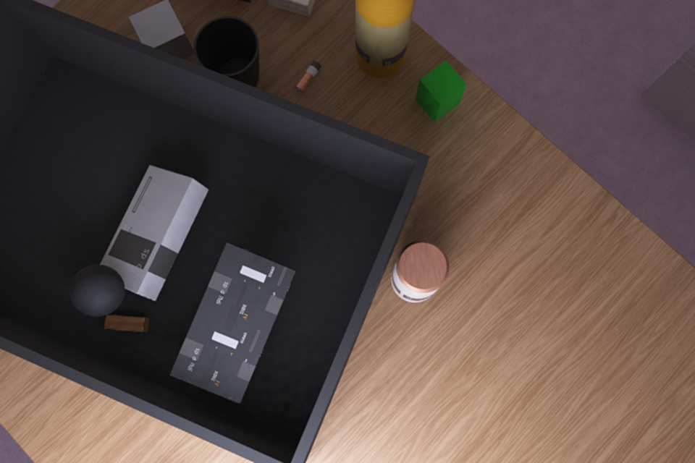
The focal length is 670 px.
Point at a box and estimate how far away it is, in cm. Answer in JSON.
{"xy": [154, 230], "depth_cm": 89.1}
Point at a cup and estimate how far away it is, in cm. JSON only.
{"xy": [229, 49], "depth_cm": 98.2}
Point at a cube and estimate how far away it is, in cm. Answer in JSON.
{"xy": [161, 30], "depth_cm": 95.4}
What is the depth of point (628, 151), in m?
1.803
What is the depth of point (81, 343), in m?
0.921
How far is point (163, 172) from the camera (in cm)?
92.1
